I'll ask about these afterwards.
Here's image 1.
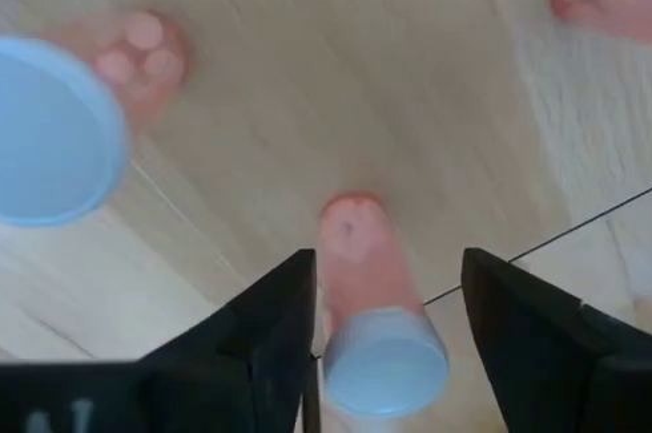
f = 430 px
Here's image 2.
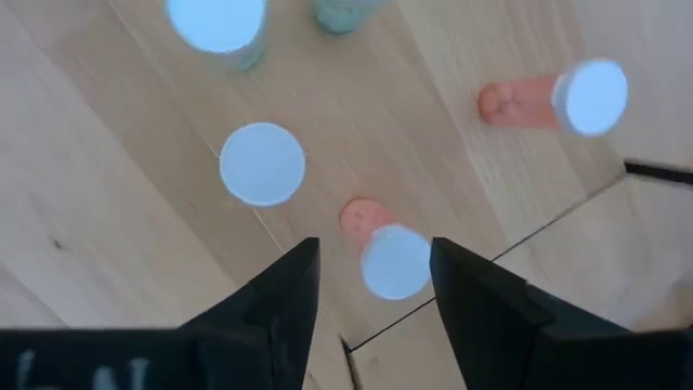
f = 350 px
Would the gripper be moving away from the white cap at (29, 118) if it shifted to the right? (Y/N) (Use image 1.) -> Y
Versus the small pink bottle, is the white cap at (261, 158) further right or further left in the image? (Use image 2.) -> Left
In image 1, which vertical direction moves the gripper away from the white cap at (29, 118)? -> Down
